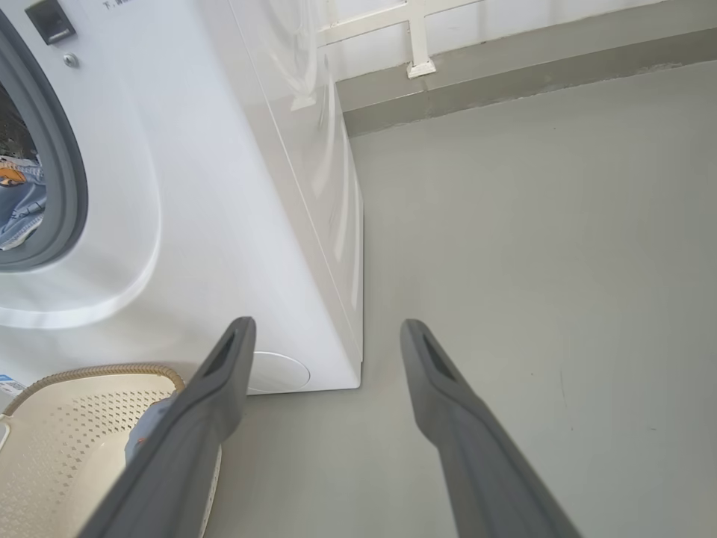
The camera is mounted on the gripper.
What is the distance between the camera and the spot at 432,184, in centimetres? A rough figure will do. Just the number.
75
Point to a grey baseboard, then give the depth in centimetres.
549,68, 85 cm
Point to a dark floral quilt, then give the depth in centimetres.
not found
From where this photo was taken, how far away is the narrow white upright bar, in centimetres? A rough figure will do. Just the number.
91
